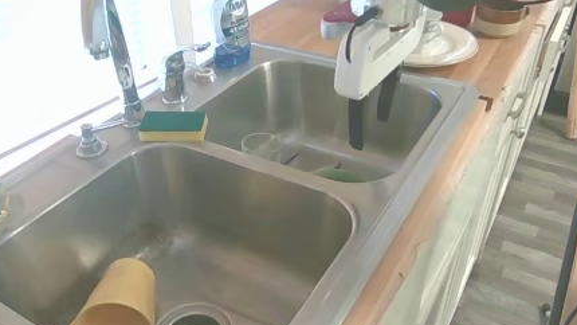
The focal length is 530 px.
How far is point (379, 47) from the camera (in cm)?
63.7
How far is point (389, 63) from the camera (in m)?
0.68
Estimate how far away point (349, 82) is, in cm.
62.0
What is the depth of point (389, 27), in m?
0.64
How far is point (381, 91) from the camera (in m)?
0.76
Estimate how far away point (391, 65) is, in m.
0.69
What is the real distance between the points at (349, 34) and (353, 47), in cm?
1.9
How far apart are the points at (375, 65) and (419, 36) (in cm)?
14.9
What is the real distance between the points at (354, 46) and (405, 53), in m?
0.15
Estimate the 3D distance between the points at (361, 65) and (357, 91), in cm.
3.3
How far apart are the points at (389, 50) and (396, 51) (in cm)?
2.6
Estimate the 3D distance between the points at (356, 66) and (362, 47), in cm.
2.3
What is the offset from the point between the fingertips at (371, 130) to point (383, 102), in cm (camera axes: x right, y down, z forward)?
2.0, -4.2, 1.5
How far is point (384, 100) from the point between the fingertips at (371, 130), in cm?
5.1
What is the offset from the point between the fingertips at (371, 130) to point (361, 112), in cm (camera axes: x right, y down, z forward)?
-2.7, -2.1, -7.5
